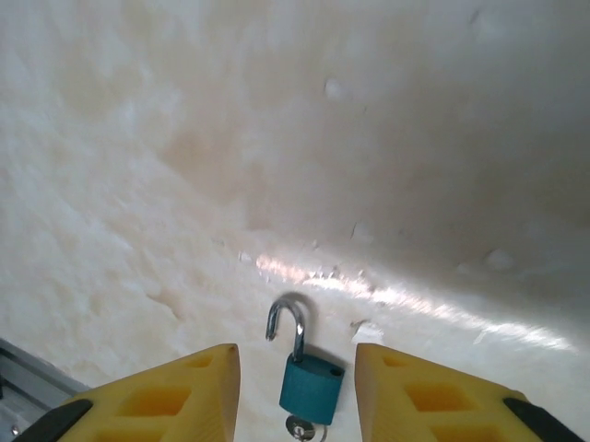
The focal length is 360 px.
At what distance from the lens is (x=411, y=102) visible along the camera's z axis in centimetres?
12.2

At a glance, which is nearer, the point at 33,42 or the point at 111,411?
the point at 111,411

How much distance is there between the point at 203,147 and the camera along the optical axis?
0.164m

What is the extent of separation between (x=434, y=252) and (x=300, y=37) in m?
0.093

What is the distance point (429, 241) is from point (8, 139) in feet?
0.861

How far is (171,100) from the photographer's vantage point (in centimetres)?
16.8

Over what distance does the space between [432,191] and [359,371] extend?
0.223 ft

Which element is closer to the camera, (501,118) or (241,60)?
(501,118)

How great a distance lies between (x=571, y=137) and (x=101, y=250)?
22.4cm

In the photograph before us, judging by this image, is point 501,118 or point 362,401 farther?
point 501,118

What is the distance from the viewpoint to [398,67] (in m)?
0.122

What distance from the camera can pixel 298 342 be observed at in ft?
0.506

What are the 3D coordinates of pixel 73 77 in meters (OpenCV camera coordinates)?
(-0.120, -0.080, 0.195)

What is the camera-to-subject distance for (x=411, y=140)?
0.409 ft

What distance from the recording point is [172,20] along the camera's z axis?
15.9 cm

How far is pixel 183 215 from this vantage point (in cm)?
17.7

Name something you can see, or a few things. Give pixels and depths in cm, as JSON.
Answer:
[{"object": "padlock", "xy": [312, 387], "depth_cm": 14.9}, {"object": "key", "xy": [297, 426], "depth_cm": 16.2}]

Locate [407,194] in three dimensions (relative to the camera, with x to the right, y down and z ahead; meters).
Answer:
(0.040, -0.011, 0.129)
